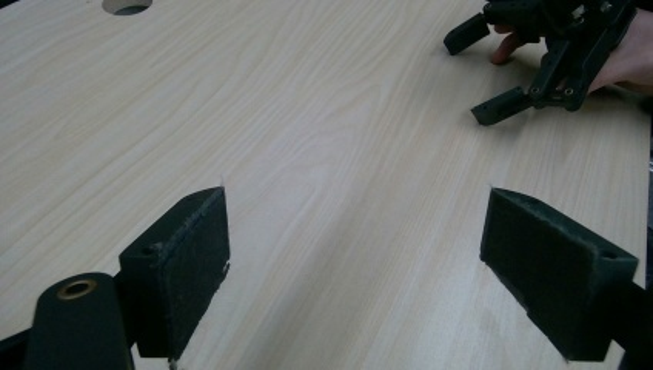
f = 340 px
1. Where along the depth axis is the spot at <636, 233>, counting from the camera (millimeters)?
248 mm
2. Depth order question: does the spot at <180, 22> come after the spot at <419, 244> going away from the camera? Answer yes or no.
yes
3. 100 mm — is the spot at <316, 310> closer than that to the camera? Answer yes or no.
no
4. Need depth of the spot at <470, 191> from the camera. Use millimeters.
257 mm
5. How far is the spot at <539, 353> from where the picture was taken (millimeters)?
200 mm
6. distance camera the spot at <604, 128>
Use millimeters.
303 mm
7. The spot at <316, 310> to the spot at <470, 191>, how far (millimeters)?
147 mm
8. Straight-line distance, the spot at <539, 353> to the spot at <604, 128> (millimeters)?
223 mm
